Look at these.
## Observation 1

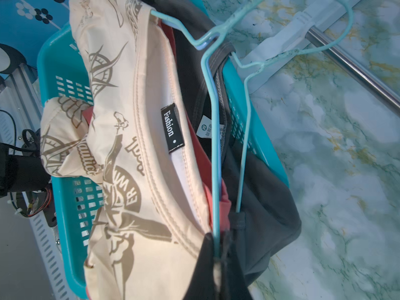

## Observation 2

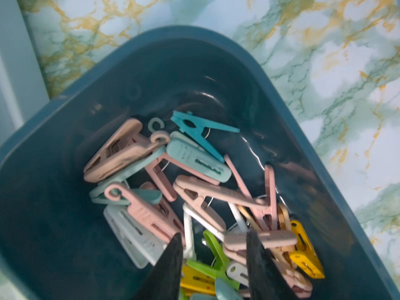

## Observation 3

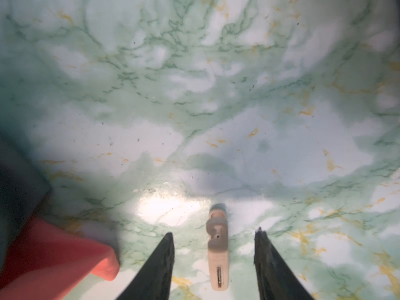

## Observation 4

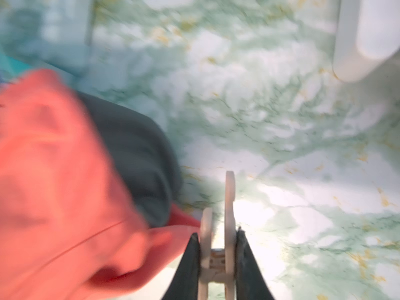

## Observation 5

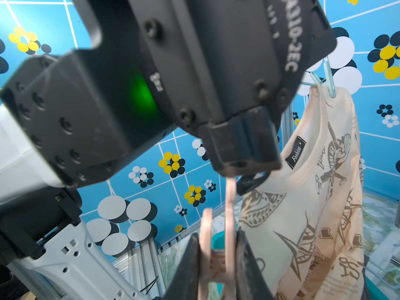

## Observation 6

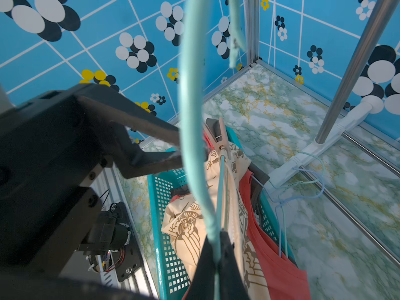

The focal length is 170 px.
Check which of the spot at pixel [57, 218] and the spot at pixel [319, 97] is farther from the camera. the spot at pixel [319, 97]
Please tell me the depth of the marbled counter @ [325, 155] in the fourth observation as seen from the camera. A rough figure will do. 167 mm
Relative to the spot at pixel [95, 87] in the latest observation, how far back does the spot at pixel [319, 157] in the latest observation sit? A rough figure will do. 358 mm
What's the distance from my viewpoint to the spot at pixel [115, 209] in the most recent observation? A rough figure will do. 555 mm
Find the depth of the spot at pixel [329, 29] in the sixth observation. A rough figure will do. 435 mm
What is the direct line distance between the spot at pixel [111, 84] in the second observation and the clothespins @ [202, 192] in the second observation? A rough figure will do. 92 mm
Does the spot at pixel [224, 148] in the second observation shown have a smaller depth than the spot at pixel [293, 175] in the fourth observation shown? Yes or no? yes
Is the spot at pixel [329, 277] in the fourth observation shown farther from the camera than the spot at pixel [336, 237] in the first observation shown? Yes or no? no
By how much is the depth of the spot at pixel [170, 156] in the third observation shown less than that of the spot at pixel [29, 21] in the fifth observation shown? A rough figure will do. 267 mm
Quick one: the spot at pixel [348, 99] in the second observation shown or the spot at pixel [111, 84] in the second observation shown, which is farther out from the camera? the spot at pixel [348, 99] in the second observation shown
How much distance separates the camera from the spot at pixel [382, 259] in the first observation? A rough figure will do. 197 mm
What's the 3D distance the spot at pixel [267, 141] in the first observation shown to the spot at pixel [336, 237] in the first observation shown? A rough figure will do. 174 mm
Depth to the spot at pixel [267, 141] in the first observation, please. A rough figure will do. 157 mm
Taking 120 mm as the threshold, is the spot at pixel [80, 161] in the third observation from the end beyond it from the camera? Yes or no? no
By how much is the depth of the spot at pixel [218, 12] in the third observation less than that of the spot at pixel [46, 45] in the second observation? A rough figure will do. 32 mm
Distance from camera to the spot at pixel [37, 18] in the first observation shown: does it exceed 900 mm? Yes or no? no
